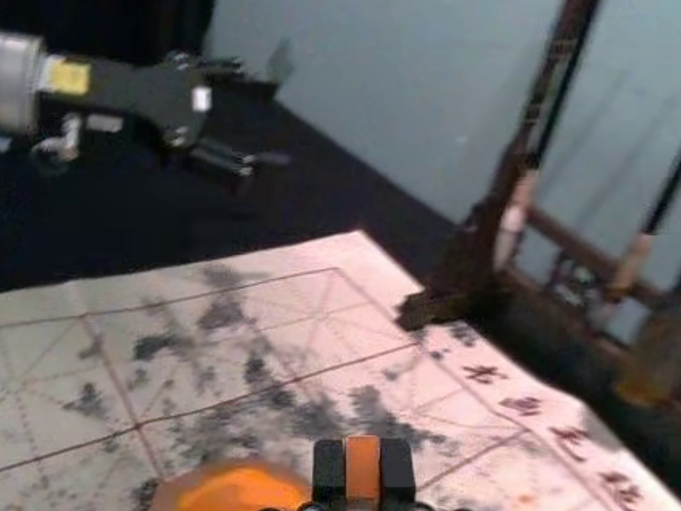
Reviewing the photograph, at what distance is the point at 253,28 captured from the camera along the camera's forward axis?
864 mm

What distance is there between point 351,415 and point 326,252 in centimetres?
18.0

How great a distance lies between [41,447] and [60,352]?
0.07m

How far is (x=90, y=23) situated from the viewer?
0.89m

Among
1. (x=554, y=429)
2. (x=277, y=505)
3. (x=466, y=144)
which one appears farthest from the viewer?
(x=466, y=144)

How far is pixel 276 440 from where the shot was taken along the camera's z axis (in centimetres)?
33.9

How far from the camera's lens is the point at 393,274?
1.666 ft

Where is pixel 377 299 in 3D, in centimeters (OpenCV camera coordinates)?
(2.7, 3.3, 47.5)

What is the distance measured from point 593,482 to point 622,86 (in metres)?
0.29

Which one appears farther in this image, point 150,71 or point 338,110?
point 338,110

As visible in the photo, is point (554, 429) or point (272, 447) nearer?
point (272, 447)

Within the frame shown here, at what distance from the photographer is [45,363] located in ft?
1.15

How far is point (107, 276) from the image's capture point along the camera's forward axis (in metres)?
0.43

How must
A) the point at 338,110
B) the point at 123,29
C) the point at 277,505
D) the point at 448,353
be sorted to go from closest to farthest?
the point at 277,505
the point at 448,353
the point at 338,110
the point at 123,29

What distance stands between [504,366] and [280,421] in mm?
166

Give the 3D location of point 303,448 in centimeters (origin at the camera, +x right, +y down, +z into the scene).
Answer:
(-2.0, 10.3, 33.9)

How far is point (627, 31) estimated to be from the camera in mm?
460

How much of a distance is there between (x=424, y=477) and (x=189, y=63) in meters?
0.28

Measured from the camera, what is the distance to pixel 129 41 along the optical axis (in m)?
0.93

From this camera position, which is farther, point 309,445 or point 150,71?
point 150,71

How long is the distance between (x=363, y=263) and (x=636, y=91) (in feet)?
0.79

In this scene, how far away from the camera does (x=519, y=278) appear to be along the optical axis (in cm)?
41.9

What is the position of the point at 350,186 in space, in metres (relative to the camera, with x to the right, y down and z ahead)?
(0.009, -0.069, 0.638)
